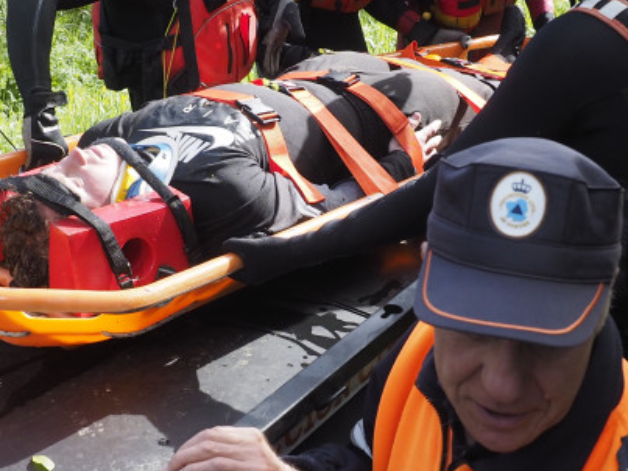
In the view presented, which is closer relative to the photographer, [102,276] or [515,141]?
[515,141]

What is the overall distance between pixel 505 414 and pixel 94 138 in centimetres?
206

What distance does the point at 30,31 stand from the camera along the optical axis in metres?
3.68

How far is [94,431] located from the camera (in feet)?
8.68

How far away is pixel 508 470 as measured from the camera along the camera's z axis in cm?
175

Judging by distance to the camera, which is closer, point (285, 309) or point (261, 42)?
point (285, 309)

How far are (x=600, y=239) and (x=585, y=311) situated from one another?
12 cm

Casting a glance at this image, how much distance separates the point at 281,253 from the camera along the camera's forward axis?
2.99 meters

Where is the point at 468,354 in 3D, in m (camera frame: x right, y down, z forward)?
(0.25, 0.19, 1.71)

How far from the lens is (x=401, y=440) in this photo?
206cm

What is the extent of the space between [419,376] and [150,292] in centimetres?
99

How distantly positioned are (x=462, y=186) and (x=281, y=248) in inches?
52.7

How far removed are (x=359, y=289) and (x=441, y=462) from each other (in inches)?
59.4

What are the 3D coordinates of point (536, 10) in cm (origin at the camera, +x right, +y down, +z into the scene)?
(97, -99, 446)

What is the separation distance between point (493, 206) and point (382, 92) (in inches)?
89.7

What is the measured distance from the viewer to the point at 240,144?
10.9 feet

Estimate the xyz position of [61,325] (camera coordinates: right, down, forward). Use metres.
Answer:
(-0.68, 0.24, 2.67)

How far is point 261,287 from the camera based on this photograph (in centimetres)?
337

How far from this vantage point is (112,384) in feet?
9.33

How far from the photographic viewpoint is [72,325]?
268 cm

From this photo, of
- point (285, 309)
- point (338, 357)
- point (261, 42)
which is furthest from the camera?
point (261, 42)

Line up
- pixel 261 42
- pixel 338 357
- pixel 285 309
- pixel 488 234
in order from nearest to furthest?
1. pixel 488 234
2. pixel 338 357
3. pixel 285 309
4. pixel 261 42

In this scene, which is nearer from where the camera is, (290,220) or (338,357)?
(338,357)
